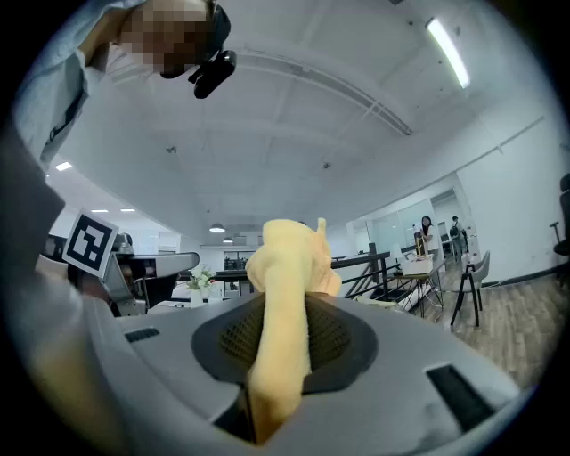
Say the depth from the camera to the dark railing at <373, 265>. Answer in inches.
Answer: Roughly 129in from the viewpoint.
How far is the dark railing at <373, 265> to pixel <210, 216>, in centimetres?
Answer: Somewhere around 655cm.
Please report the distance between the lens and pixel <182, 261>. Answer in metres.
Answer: Approximately 0.17m.
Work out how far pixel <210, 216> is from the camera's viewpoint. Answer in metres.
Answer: The camera is 5.64m from pixel <210, 216>.
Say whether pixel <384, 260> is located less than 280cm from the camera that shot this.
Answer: yes
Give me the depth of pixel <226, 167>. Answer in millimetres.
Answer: 3289mm, roughly.
